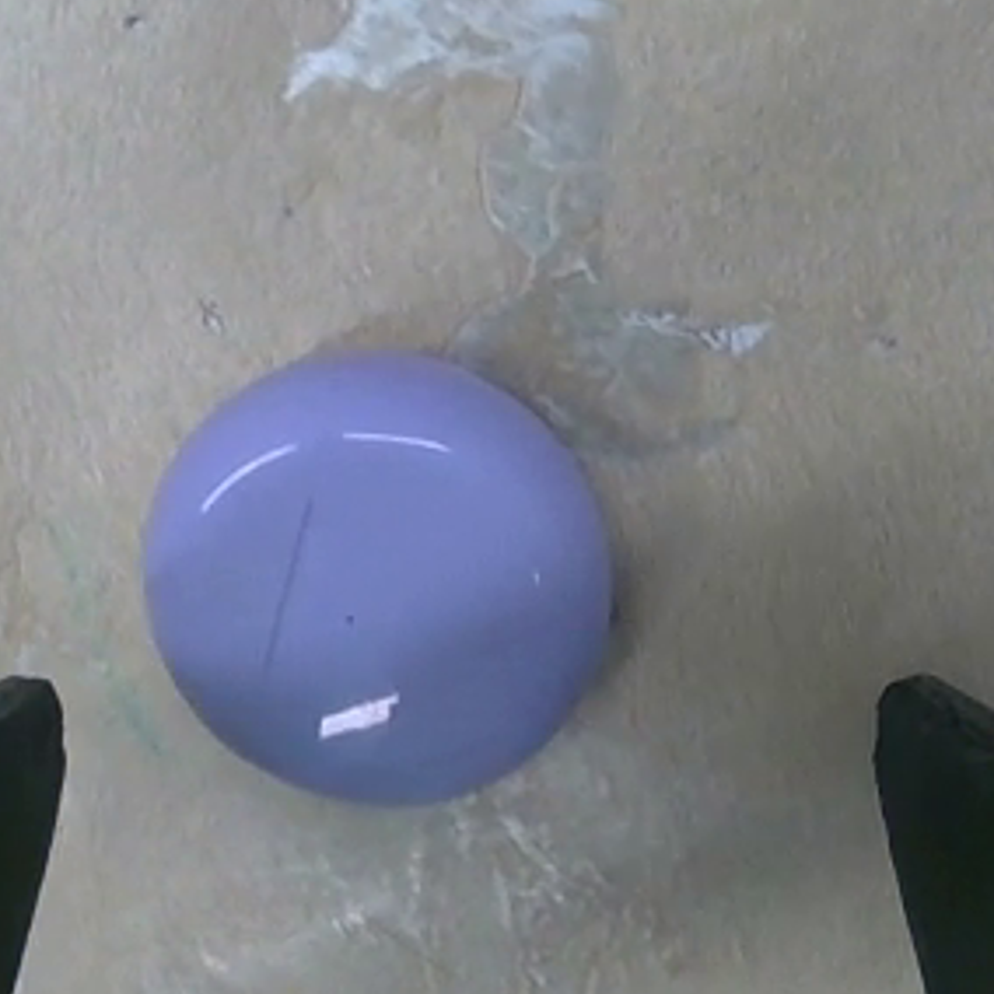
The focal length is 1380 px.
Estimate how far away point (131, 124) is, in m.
0.148
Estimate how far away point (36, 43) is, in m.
0.147
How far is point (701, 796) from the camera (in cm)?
16.0
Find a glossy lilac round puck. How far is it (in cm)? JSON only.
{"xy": [376, 575], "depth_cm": 13.5}
